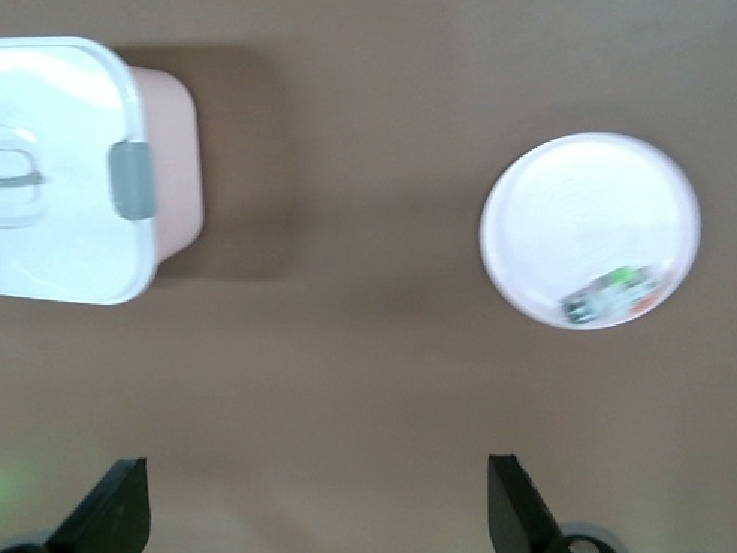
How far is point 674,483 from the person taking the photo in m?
0.594

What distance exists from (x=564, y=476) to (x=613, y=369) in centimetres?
13.3

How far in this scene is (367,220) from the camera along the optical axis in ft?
1.978

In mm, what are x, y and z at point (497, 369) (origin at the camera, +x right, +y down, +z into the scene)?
(134, 97, 611)

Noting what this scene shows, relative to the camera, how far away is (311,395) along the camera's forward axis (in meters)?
0.683

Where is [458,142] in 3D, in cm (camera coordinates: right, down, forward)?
(8.6, -12.9, 55.6)

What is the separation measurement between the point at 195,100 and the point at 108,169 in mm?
164

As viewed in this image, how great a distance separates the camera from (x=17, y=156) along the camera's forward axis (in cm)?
51.6

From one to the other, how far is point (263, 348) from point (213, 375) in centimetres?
8.4

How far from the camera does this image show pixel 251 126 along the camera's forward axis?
23.93 inches

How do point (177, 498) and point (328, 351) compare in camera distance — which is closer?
point (328, 351)

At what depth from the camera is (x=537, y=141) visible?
536 millimetres

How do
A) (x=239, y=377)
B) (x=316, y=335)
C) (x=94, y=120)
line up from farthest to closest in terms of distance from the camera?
1. (x=239, y=377)
2. (x=316, y=335)
3. (x=94, y=120)

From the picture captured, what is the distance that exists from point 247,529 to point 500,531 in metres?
0.719

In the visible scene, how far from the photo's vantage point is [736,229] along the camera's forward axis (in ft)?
1.681

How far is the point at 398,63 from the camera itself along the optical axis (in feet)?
1.800

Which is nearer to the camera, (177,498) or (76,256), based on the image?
(76,256)

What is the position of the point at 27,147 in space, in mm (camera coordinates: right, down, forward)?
(-309, -117, 511)

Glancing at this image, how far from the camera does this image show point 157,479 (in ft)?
2.594

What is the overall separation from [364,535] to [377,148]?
0.470 m

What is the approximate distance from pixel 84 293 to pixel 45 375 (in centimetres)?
33.3

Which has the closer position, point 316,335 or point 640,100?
point 640,100

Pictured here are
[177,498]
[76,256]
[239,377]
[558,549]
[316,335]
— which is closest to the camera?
[558,549]
